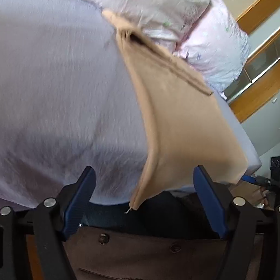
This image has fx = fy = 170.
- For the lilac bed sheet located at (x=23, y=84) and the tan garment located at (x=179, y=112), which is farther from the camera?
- the tan garment
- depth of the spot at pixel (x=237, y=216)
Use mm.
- approximately 65 mm
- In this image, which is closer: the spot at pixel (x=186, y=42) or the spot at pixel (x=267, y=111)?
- the spot at pixel (x=186, y=42)
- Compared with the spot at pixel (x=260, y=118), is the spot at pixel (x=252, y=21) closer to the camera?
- yes
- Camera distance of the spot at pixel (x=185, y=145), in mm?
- approximately 196 mm
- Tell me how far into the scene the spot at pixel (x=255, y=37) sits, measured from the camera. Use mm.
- approximately 755 mm
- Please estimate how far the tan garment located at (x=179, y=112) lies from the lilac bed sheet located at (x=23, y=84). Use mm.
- approximately 208 mm
